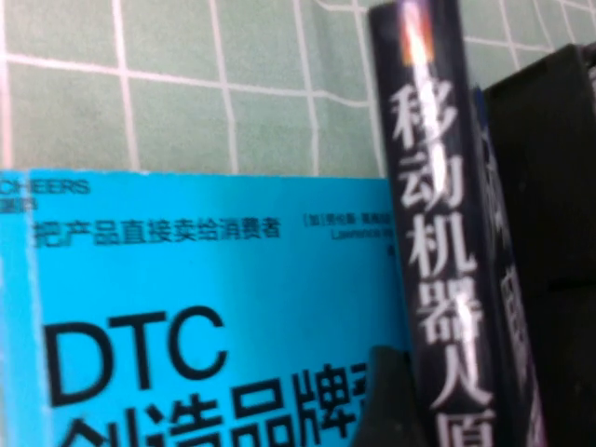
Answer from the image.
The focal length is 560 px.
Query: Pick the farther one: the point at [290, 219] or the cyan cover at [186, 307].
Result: Probably the point at [290, 219].
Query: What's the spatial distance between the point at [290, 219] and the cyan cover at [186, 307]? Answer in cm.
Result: Roughly 4.9 centimetres in a straight line.
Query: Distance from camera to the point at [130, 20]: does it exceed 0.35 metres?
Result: no
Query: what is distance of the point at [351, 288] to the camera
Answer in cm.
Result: It's roughly 20.3 centimetres from the lens.
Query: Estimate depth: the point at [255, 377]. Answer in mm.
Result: Looks like 177 millimetres.
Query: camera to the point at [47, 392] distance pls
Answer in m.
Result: Roughly 0.147 metres.
